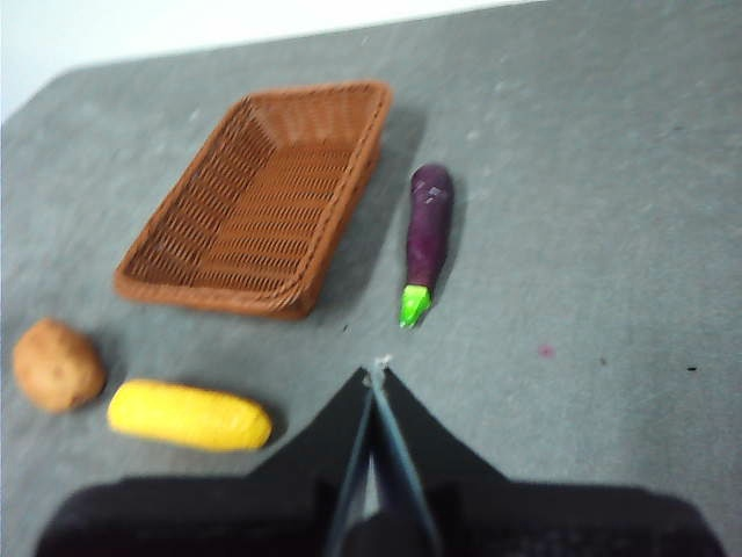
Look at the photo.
After mirroring the image left-to-right, which would appear higher, the eggplant or the yellow corn cob? Format: JSON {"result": "the eggplant"}
In a frame centered on the yellow corn cob with image x pointing right, is the x coordinate of the eggplant positive or negative? Format: JSON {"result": "positive"}
If the yellow corn cob were dragged vertically to the bottom of the photo, would the bottom-left quarter contain it? Format: JSON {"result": "yes"}
If the items were listed from top to bottom as they appear in the image, would the yellow corn cob come after the eggplant? Format: JSON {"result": "yes"}
